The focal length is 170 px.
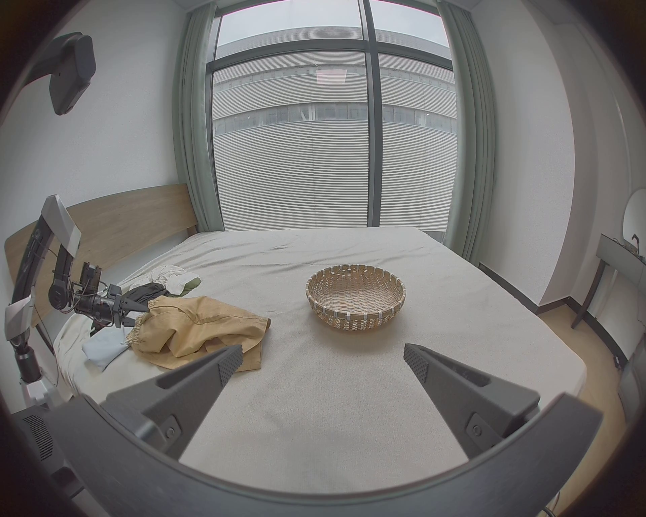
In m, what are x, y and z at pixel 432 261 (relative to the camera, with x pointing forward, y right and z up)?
(0.773, 0.543, -0.009)

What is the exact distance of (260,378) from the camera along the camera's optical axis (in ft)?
1.005

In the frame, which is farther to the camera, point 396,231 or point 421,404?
point 396,231

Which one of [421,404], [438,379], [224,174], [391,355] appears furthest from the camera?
[224,174]

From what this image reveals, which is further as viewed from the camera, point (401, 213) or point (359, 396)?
point (401, 213)

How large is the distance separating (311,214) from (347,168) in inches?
19.57

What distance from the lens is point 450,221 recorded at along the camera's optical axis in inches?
50.85

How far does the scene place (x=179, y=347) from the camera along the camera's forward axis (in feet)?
1.076

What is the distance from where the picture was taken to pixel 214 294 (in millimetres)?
579

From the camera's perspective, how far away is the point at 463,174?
3.560 ft

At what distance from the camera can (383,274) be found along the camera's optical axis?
552 mm

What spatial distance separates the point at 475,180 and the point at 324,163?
1291mm

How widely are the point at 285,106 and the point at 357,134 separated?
643mm

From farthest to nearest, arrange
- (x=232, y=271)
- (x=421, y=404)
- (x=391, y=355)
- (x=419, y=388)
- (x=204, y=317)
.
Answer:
1. (x=232, y=271)
2. (x=204, y=317)
3. (x=391, y=355)
4. (x=419, y=388)
5. (x=421, y=404)

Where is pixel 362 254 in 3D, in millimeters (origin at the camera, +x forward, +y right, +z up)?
(866, 201, 25)

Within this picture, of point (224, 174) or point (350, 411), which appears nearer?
point (350, 411)

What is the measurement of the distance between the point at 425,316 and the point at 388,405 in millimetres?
278

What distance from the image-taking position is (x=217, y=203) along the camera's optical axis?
1.353 meters

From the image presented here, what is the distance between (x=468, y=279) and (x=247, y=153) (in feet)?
5.703

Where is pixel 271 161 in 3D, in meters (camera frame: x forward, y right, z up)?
(1.319, -0.432, 0.822)

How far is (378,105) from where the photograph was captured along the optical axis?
1019mm

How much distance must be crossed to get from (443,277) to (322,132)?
1.349m

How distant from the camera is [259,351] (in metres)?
0.350
